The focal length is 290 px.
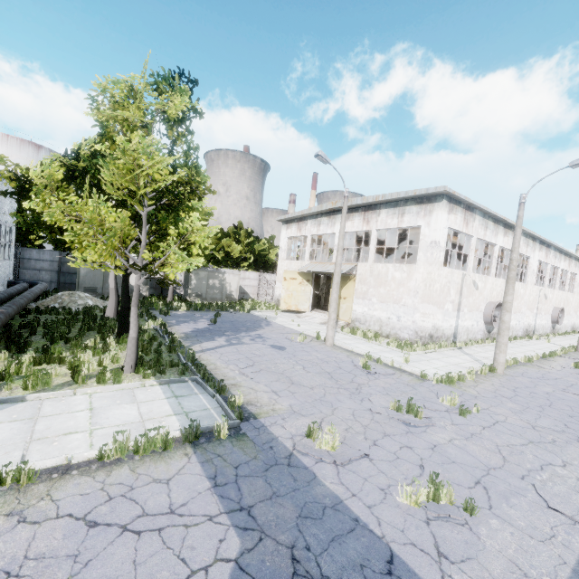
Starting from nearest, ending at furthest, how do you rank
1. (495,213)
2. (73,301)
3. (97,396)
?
(97,396)
(73,301)
(495,213)

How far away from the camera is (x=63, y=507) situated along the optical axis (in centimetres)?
429

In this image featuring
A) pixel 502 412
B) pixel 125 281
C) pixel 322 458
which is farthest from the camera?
pixel 125 281

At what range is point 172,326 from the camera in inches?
685

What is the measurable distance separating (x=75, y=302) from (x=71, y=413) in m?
16.0

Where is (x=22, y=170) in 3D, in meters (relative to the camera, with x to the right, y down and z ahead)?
(-8.97, -3.99, 9.71)

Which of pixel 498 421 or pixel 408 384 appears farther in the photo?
pixel 408 384

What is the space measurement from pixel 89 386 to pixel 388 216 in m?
20.3

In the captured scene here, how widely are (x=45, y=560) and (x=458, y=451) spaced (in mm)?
7853

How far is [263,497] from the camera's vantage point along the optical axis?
16.1ft

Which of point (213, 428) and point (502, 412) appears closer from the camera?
point (213, 428)

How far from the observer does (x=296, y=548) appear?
4.05 metres

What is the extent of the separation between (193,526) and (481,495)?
527 centimetres

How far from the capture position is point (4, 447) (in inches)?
213

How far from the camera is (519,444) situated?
7.63 meters

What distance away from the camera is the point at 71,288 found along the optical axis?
26484mm

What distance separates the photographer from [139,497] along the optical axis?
4.64 metres

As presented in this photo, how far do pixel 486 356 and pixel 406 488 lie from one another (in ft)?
54.0

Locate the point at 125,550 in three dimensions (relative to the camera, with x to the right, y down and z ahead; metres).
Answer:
(-2.14, 3.40, 3.77)

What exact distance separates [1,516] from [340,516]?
4.93 metres

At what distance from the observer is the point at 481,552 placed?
4.30 m

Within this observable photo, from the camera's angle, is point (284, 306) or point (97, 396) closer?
point (97, 396)

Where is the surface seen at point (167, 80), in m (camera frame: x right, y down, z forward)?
(-3.69, -6.36, 8.79)
